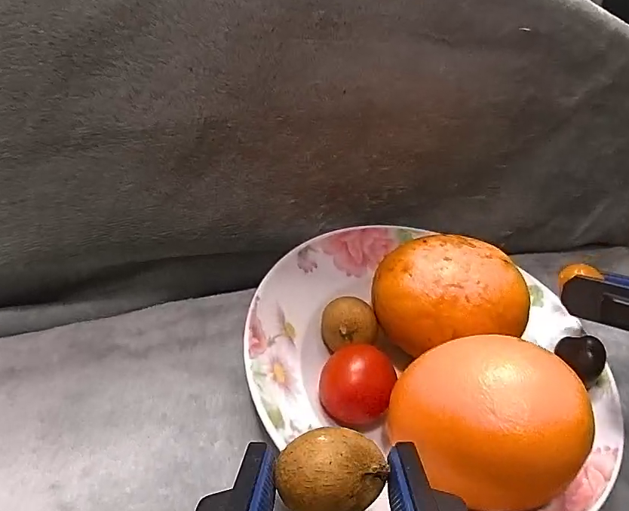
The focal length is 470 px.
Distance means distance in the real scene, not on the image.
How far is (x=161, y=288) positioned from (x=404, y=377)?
13.1 centimetres

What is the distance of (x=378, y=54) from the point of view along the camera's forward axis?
18.2 cm

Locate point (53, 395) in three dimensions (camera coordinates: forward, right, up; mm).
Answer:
(167, -111, -54)

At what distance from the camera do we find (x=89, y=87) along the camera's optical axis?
14.3 cm

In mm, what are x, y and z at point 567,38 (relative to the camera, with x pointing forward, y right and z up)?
(214, 138, 130)

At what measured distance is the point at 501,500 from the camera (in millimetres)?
128

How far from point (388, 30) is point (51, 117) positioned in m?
0.134

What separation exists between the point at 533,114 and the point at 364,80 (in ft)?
0.389

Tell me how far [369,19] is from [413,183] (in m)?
0.095

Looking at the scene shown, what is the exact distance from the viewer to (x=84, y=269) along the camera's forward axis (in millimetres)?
199

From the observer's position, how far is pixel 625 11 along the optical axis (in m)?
1.118

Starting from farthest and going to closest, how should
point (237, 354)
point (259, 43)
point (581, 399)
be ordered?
1. point (237, 354)
2. point (259, 43)
3. point (581, 399)

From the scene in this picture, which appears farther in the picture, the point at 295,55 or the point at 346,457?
the point at 295,55

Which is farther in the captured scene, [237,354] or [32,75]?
[237,354]

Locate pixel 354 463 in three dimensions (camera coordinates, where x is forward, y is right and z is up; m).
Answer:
(0.104, 0.009, -0.050)

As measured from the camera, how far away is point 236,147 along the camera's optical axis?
18.1 centimetres

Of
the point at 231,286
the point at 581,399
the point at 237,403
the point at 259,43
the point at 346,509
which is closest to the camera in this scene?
the point at 346,509

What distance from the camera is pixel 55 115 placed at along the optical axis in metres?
0.143

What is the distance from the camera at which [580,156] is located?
0.913 feet

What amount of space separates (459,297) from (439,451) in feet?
0.211

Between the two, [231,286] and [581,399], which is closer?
[581,399]

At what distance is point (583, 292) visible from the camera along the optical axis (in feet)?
0.576

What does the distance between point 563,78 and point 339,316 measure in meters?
0.192
